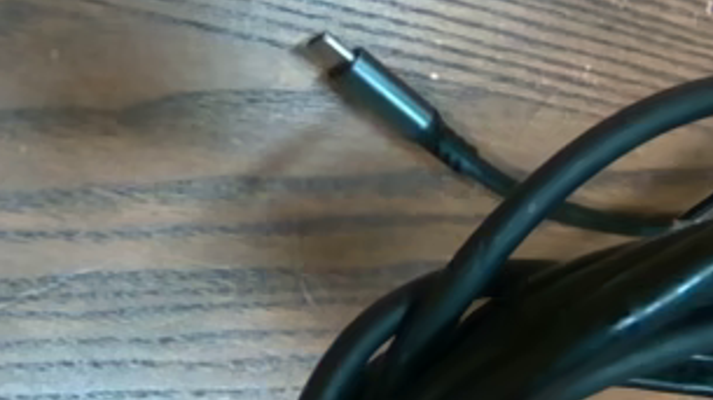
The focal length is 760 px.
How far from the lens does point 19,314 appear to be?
15.3 centimetres

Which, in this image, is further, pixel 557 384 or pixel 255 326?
pixel 255 326

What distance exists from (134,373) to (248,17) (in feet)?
0.257

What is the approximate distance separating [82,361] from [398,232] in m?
0.073

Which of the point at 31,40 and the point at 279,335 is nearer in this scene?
the point at 31,40

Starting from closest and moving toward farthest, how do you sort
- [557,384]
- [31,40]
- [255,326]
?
[557,384], [31,40], [255,326]

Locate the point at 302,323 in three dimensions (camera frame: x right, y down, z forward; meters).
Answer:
(-0.012, 0.028, 0.169)

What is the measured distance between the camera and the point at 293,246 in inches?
6.49

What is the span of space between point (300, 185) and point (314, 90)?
0.020 m

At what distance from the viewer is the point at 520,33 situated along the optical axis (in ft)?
0.555

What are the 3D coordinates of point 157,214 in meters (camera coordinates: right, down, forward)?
(-0.041, 0.003, 0.156)

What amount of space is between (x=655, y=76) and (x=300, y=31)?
0.084 metres

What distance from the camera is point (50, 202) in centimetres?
15.1

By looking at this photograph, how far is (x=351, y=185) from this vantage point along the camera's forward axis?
0.544 ft

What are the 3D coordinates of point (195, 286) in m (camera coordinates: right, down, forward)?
(-0.035, 0.019, 0.161)

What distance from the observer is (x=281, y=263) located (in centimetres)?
16.5

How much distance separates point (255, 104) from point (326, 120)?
15 mm

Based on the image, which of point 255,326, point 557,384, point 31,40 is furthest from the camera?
point 255,326

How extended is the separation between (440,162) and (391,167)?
11 mm

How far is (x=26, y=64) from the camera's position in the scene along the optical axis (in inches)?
5.72

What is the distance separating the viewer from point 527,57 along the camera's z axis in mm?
171

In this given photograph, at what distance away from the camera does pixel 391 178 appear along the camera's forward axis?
0.550 feet
